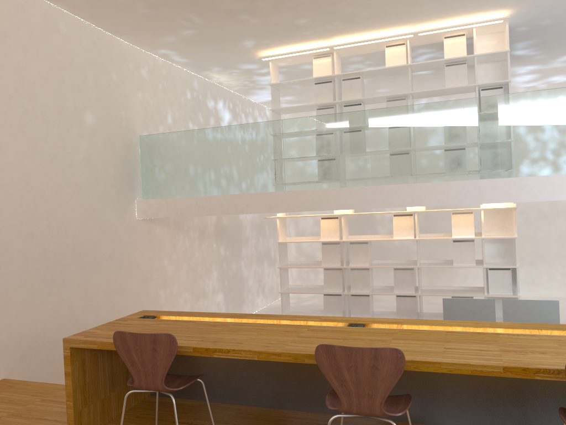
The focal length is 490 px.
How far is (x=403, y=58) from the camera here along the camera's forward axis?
19.3 feet

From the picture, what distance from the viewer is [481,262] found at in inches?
232

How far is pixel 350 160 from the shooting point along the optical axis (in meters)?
4.98

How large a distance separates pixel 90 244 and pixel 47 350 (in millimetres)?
1098

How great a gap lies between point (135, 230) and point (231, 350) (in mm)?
3630

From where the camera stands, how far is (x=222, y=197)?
5367 millimetres

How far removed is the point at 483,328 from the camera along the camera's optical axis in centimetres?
262

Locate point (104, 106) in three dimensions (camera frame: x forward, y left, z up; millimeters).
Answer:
(5315, 1939, 1148)

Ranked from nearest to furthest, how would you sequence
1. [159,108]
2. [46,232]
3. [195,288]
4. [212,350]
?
1. [212,350]
2. [46,232]
3. [159,108]
4. [195,288]

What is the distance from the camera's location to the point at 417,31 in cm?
562

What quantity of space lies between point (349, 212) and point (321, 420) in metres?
3.48

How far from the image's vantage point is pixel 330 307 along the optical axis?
630 centimetres

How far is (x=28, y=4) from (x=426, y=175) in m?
3.99

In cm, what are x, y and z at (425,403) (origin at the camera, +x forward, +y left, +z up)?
(284, -83, -111)

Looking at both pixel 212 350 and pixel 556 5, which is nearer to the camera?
pixel 212 350

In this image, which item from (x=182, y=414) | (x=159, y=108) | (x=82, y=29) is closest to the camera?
(x=182, y=414)

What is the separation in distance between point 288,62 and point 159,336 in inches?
194

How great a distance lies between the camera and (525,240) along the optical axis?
9.18m

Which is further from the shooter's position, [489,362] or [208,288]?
[208,288]

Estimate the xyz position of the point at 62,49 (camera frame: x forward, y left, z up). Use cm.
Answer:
(478, 215, 159)

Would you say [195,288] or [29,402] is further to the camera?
[195,288]

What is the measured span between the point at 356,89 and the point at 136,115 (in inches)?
107

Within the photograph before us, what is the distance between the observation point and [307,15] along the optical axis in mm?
5180
